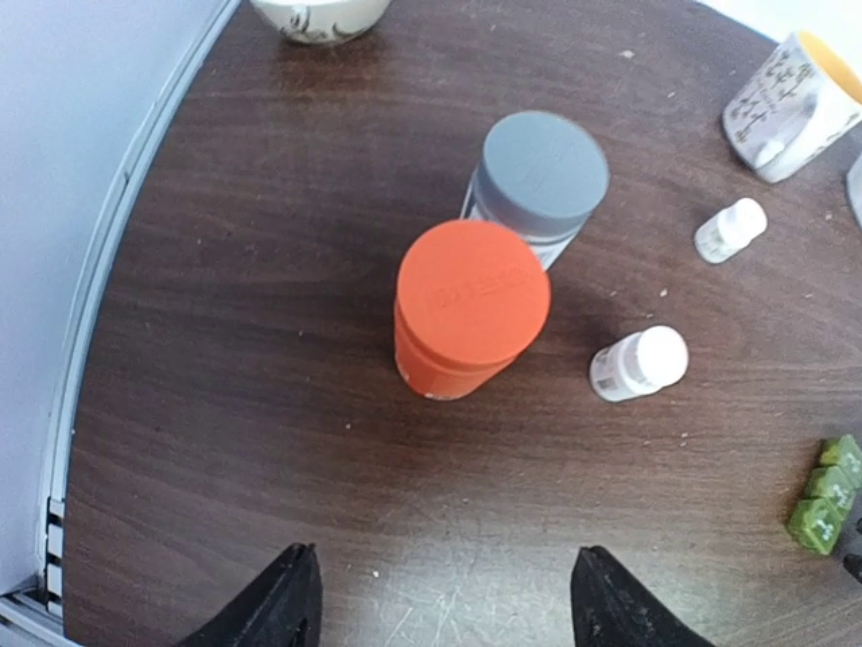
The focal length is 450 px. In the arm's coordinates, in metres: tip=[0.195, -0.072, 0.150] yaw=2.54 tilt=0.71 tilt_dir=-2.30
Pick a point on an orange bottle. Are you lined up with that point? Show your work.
Orange bottle: at (474, 289)
Where the gripper would land if lowered vertically: (416, 508)
Gap right in the picture ≈ 0.012 m
Gap up in the picture ≈ 0.081 m
Picture right, in the arm's axes = (cos(yaw), sin(yaw)) = (cos(2.54), sin(2.54)) = (-0.824, 0.566)
Picture up, in the arm's axes = (-sin(yaw), cos(yaw)) = (-0.566, -0.824)
Move = gap right × picture right + gap up × picture up = 0.012 × (-0.824, 0.566) + 0.081 × (-0.566, -0.824) = (-0.056, -0.060) m
Target = tip + move = (0.195, -0.072) + (-0.056, -0.060) = (0.139, -0.132) m
Distance to move = √((-0.056)² + (-0.060)²) = 0.082 m
Lined up (within 0.02 m)? 0.082 ≥ 0.02, so no
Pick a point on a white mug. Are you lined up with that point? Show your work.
White mug: at (800, 101)
Where the gripper would land if lowered vertically: (416, 508)
Gap right in the picture ≈ 0.269 m
Gap up in the picture ≈ 0.260 m
Picture right, in the arm's axes = (cos(yaw), sin(yaw)) = (cos(2.54), sin(2.54)) = (-0.824, 0.566)
Picture up, in the arm's axes = (-sin(yaw), cos(yaw)) = (-0.566, -0.824)
Move = gap right × picture right + gap up × picture up = 0.269 × (-0.824, 0.566) + 0.260 × (-0.566, -0.824) = (-0.369, -0.062) m
Target = tip + move = (0.195, -0.072) + (-0.369, -0.062) = (-0.174, -0.134) m
Distance to move = √((-0.369)² + (-0.062)²) = 0.374 m
Lined up (within 0.02 m)? 0.374 ≥ 0.02, so no
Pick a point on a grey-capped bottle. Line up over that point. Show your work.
Grey-capped bottle: at (540, 181)
Where the gripper would land if lowered vertically: (416, 508)
Gap right in the picture ≈ 0.039 m
Gap up in the picture ≈ 0.126 m
Picture right, in the arm's axes = (cos(yaw), sin(yaw)) = (cos(2.54), sin(2.54)) = (-0.824, 0.566)
Picture up, in the arm's axes = (-sin(yaw), cos(yaw)) = (-0.566, -0.824)
Move = gap right × picture right + gap up × picture up = 0.039 × (-0.824, 0.566) + 0.126 × (-0.566, -0.824) = (-0.103, -0.082) m
Target = tip + move = (0.195, -0.072) + (-0.103, -0.082) = (0.092, -0.154) m
Distance to move = √((-0.103)² + (-0.082)²) = 0.132 m
Lined up to begin with (within 0.02 m)? 0.132 ≥ 0.02, so no
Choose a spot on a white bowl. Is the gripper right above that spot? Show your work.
White bowl: at (315, 20)
Where the gripper would land if lowered vertically: (416, 508)
Gap right in the picture ≈ -0.082 m
Gap up in the picture ≈ 0.302 m
Picture right, in the arm's axes = (cos(yaw), sin(yaw)) = (cos(2.54), sin(2.54)) = (-0.824, 0.566)
Picture up, in the arm's axes = (-sin(yaw), cos(yaw)) = (-0.566, -0.824)
Move = gap right × picture right + gap up × picture up = -0.082 × (-0.824, 0.566) + 0.302 × (-0.566, -0.824) = (-0.103, -0.295) m
Target = tip + move = (0.195, -0.072) + (-0.103, -0.295) = (0.092, -0.367) m
Distance to move = √((-0.103)² + (-0.295)²) = 0.312 m
Lined up (within 0.02 m)? 0.312 ≥ 0.02, so no
